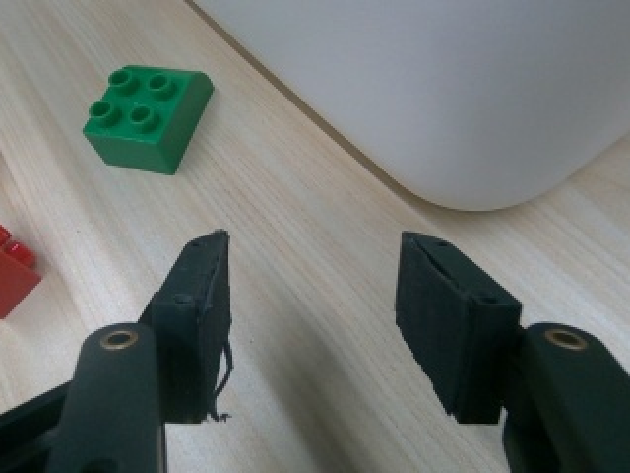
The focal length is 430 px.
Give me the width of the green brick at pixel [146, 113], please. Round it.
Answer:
4 centimetres
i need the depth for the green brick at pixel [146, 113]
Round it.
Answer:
15 centimetres
